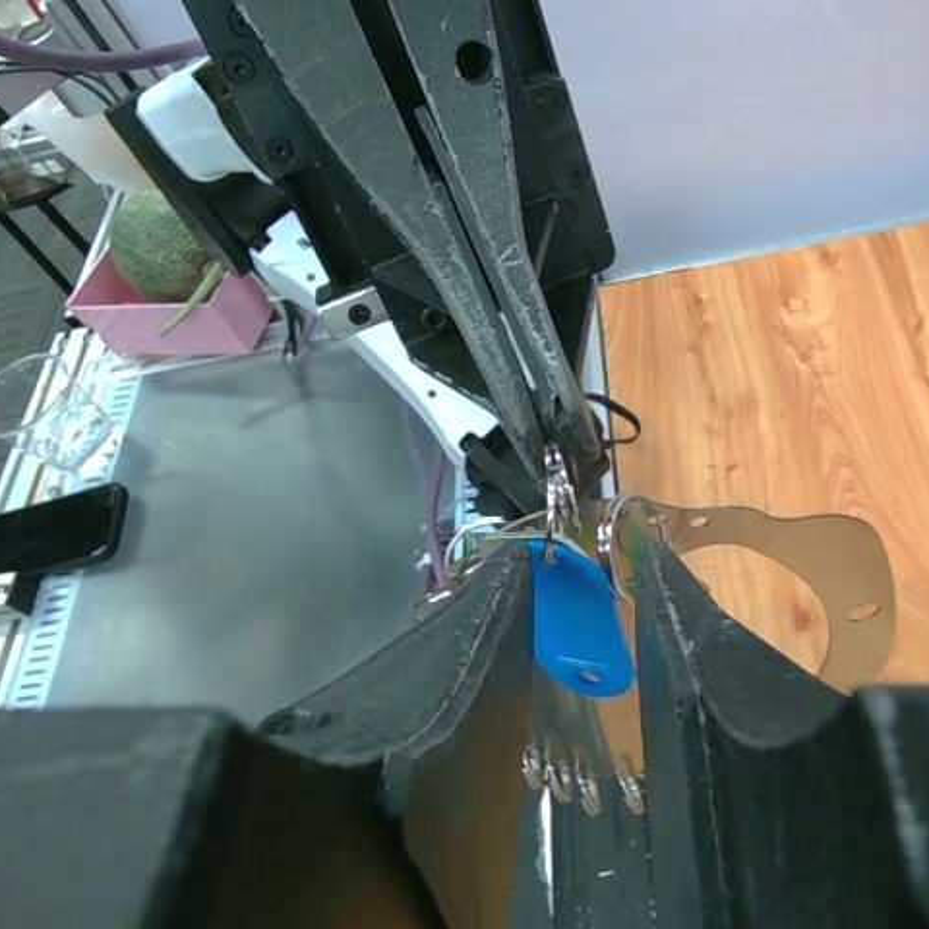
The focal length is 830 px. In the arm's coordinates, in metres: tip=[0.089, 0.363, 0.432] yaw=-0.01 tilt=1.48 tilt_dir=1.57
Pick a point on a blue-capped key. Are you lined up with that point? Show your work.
Blue-capped key: pixel (579, 647)
Where the gripper would land, going straight down: (564, 584)
Gap right in the image ≈ 0.000 m
Gap up in the image ≈ -0.006 m
Image right, in the arm's axes = (cos(yaw), sin(yaw)) = (cos(-0.01), sin(-0.01)) = (1.000, -0.010)
Image up, in the arm's axes = (-sin(yaw), cos(yaw)) = (0.010, 1.000)
Move = gap right * image right + gap up * image up = 0.000 * (1.000, -0.010) + (-0.006) * (0.010, 1.000) = (0.000, -0.006) m
New position = tip + move = (0.089, 0.363) + (0.000, -0.006) = (0.089, 0.357) m
Length of the move = sqrt(0.000^2 + (-0.006)^2) = 0.006 m
Lined up (within 0.02 m)? 0.006 < 0.02, so yes
